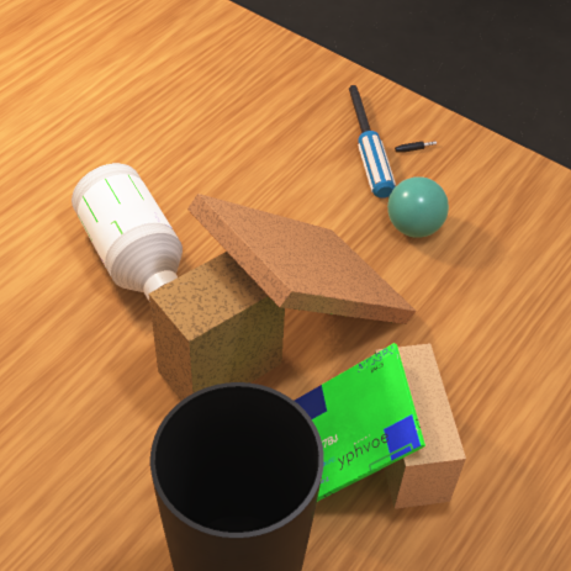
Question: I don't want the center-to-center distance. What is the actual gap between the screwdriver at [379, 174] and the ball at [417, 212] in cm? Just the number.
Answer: 1.4

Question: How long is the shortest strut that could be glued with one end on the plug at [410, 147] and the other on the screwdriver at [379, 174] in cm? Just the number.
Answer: 1.5

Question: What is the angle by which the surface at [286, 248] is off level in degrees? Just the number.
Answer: 43

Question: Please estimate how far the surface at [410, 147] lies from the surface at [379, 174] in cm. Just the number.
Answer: 6.5

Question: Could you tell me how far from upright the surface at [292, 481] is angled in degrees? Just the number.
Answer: 2

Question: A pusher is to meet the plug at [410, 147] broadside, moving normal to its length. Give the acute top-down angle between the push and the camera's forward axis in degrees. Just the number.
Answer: 15

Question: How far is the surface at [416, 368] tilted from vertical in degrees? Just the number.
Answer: 90

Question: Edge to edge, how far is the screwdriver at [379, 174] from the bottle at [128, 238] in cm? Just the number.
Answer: 19.4

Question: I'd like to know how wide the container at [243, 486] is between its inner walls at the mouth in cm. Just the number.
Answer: 9.2

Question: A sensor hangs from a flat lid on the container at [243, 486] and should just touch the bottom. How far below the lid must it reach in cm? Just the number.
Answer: 16.2

